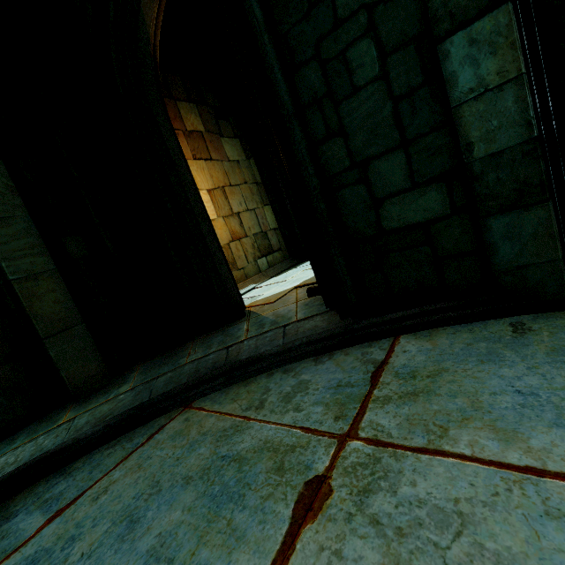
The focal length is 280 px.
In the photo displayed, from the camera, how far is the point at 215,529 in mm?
1311

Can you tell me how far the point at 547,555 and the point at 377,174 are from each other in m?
2.30

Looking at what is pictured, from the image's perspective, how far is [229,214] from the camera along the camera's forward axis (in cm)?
769

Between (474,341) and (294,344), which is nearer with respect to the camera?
(474,341)

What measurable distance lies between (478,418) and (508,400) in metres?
0.20

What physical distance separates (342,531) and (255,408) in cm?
114

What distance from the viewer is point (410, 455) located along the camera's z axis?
4.31 ft

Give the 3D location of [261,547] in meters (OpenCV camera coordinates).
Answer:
(-0.08, 1.09, 1.16)

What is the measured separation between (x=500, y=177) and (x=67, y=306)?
16.0ft

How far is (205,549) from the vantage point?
1.24m

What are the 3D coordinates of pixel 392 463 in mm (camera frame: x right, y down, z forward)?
(510, 838, 1311)

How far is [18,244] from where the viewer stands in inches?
139

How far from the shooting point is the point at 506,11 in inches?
64.6

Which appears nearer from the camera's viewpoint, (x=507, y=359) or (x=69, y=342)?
(x=507, y=359)

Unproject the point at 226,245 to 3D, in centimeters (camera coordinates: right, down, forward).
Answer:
(-147, -96, 742)

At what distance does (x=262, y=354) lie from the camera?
2.77 meters

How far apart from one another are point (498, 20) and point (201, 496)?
320 centimetres

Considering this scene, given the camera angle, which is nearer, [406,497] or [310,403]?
[406,497]

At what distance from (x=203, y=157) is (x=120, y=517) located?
7446 millimetres

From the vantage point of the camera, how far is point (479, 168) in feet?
6.39

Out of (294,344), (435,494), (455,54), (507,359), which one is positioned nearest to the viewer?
(435,494)

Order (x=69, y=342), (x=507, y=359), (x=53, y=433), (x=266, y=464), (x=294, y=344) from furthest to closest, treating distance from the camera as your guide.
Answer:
1. (x=69, y=342)
2. (x=53, y=433)
3. (x=294, y=344)
4. (x=507, y=359)
5. (x=266, y=464)

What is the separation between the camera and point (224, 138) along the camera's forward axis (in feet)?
26.5
